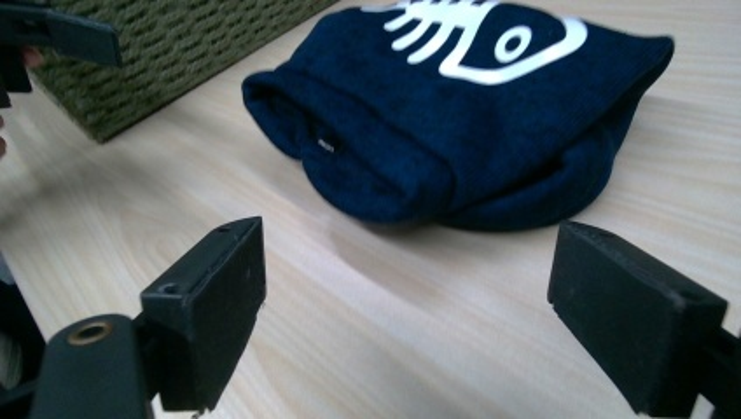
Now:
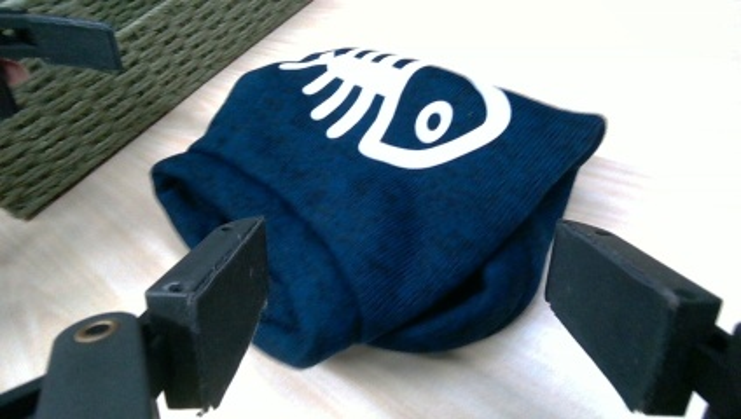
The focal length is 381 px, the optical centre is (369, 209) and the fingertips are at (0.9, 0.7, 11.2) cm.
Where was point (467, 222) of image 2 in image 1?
[549, 113]
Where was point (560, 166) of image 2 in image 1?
[636, 70]
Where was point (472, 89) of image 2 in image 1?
[551, 15]
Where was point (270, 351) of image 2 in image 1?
[361, 212]
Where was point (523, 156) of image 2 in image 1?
[601, 62]
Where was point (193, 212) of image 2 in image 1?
[278, 118]
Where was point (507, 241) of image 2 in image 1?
[585, 131]
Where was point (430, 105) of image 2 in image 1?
[509, 31]
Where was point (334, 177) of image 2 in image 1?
[419, 87]
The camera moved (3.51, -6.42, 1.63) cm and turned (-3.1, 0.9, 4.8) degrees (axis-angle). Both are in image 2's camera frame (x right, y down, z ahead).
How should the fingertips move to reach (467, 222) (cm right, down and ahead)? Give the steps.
In image 1: (549, 113)
Lens distortion: small
With the camera's turn undone = (549, 113) rotated by (3.1, -0.9, -4.8) degrees = (535, 77)
Parallax in y = 77 - 222 = -145 px
Pixels from centre = 77 - 209 = -132 px
Depth = (focal length * move down - pixels from centre * move ahead) / parallax = (381 * (-6.42) - (-132) * 1.63) / (-145) = (-2446.02 - (-215.16)) / (-145) = -2230.86 / (-145) = 15.4 cm
Right of the camera = (x - centre x) * depth / focal length = (467 - 369) * 15.4 / 381 = 4.0 cm
Down from the camera = (y - centre y) * depth / focal length = (222 - 209) * 15.4 / 381 = 0.5 cm
Offset = (right, down, depth) - fingertips = (4.0, 0.5, 15.4) - (0.9, 0.7, 11.2) = (3.1, -0.2, 4.2) cm
Between the fingers? no
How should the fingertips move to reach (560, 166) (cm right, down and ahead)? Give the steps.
In image 1: (636, 70)
Lens distortion: small
With the camera's turn undone = (636, 70) rotated by (3.1, -0.9, -4.8) degrees = (620, 26)
Parallax in y = 26 - 166 = -140 px
Pixels from centre = 26 - 209 = -183 px
Depth = (focal length * move down - pixels from centre * move ahead) / parallax = (381 * (-6.42) - (-183) * 1.63) / (-140) = (-2446.02 - (-298.29)) / (-140) = -2147.73 / (-140) = 15.3 cm
Right of the camera = (x - centre x) * depth / focal length = (560 - 369) * 15.3 / 381 = 7.7 cm
Down from the camera = (y - centre y) * depth / focal length = (166 - 209) * 15.3 / 381 = -1.7 cm
Offset = (right, down, depth) - fingertips = (7.7, -1.7, 15.3) - (0.9, 0.7, 11.2) = (6.8, -2.4, 4.1) cm
Between the fingers? no
